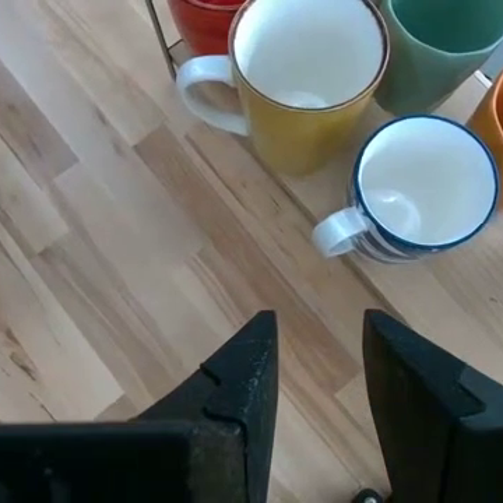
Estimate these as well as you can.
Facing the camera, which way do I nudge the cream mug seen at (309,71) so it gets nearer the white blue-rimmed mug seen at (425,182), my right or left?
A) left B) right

A

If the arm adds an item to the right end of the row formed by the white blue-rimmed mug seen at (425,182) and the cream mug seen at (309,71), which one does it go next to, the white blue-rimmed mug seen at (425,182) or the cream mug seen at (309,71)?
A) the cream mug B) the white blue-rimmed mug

B

